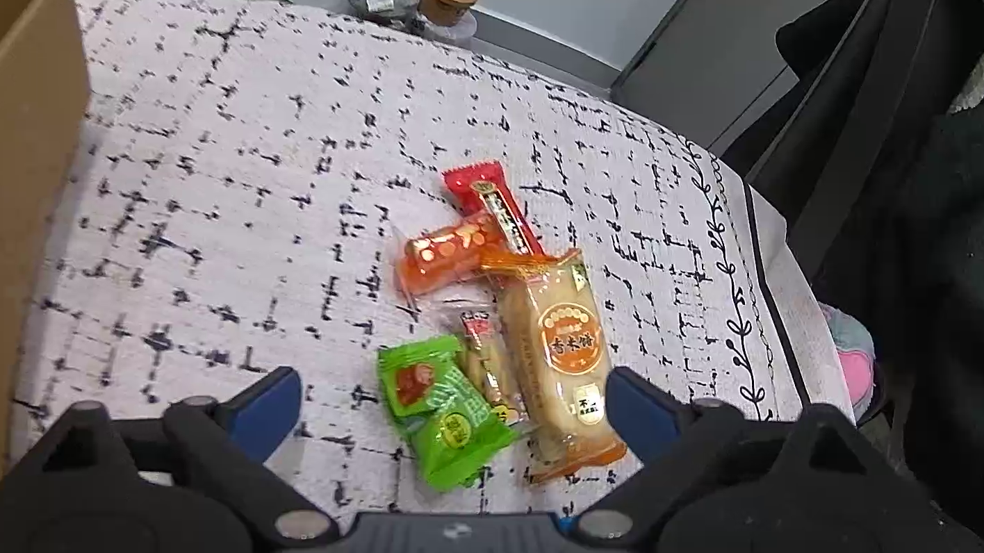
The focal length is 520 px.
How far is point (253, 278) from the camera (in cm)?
21.0
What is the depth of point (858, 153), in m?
0.275
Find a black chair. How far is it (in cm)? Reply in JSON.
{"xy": [878, 119], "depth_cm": 25.9}
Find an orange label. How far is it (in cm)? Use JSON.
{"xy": [554, 342], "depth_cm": 21.3}
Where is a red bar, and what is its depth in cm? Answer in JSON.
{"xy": [495, 210], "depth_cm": 25.9}
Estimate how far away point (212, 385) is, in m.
0.179
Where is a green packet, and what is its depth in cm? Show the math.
Pixel: (443, 411)
Opposite edges: (400, 345), (479, 471)
Size in the image = √((479 − 400)² + (471 − 345)²) = 149 px
True size ≈ 5.7 cm
Depth = focal length × true size / size in the image = 520 × 5.7 / 149 = 19.9 cm
